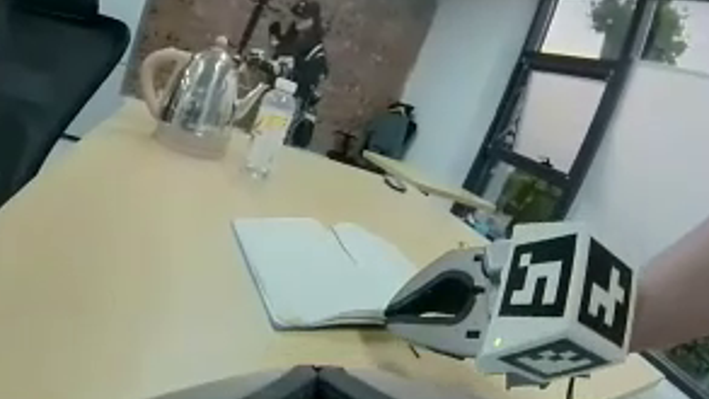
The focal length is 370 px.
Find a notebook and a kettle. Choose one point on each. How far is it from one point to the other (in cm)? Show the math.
Notebook: pixel (318, 274), depth ≈ 42.5 cm
Kettle: pixel (199, 105), depth ≈ 68.7 cm
Gap in the image plane ≈ 34.8 cm
Depth gap = 68.7 − 42.5 = 26.2 cm
Total distance = √(gap in the image plane² + depth gap²) = √(34.8² + 26.2²) = 43.6 cm
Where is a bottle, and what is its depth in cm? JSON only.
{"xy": [277, 110], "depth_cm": 67.5}
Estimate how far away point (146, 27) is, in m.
2.906
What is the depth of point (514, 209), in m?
2.733
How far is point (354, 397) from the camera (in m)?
0.089
